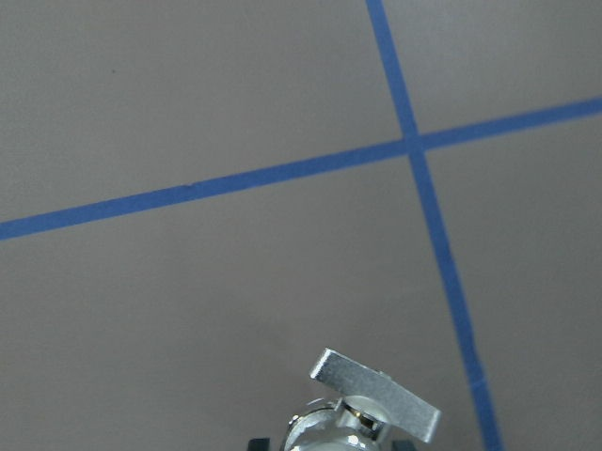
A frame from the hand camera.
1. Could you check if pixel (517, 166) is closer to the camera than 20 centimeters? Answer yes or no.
No.
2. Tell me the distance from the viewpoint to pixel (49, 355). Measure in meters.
0.237 meters.
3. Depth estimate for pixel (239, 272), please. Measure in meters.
0.248 meters.
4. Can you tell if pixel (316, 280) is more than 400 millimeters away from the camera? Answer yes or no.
No.
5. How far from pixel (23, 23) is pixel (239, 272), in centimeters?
20.4 centimeters.
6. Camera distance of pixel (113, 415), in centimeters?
23.4 centimeters.
